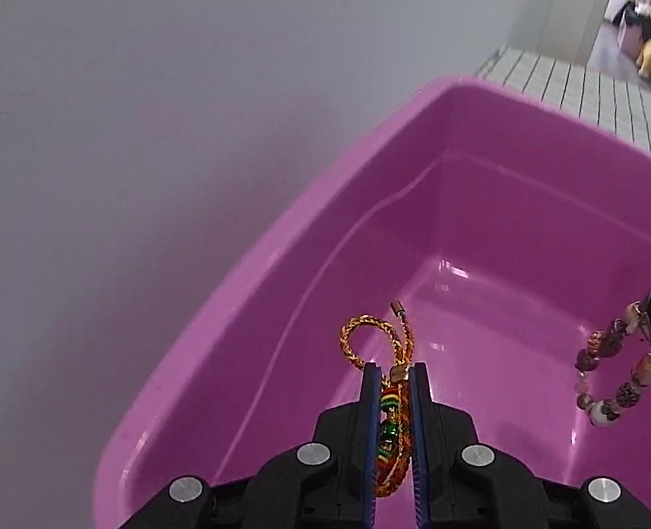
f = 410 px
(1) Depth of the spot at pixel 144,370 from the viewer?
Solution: 23cm
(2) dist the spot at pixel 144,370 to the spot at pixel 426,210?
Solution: 25cm
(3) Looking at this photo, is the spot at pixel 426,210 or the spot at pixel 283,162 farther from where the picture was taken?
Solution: the spot at pixel 426,210
